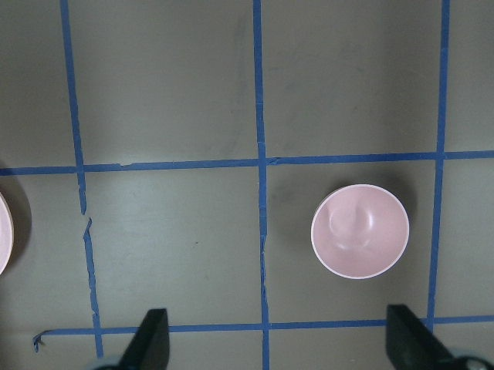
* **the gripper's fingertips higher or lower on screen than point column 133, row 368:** higher
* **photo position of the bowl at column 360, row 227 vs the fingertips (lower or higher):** higher
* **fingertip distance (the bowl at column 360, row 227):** 14 in
